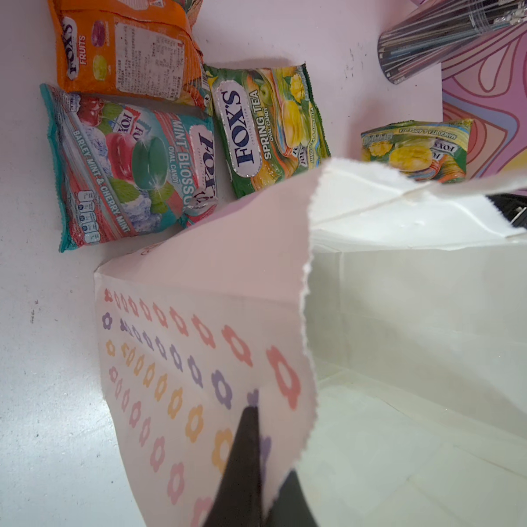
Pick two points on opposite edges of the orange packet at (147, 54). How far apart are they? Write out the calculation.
Real span ~ 12.2 cm
Edge pixels: (56, 54), (201, 54)
Apparent span = 201 - 56 = 145 px
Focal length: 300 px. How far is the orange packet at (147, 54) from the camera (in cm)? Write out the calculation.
Depth = focal length * real span / apparent span = 300 * 12.2 / 145 = 25.2 cm
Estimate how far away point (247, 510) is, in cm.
6.0
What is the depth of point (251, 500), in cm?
6.2
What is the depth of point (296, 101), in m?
0.367
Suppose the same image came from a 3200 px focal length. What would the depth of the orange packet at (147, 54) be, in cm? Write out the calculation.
Depth = focal length * real span / apparent span = 3200 * 12.2 / 145 = 269.2 cm
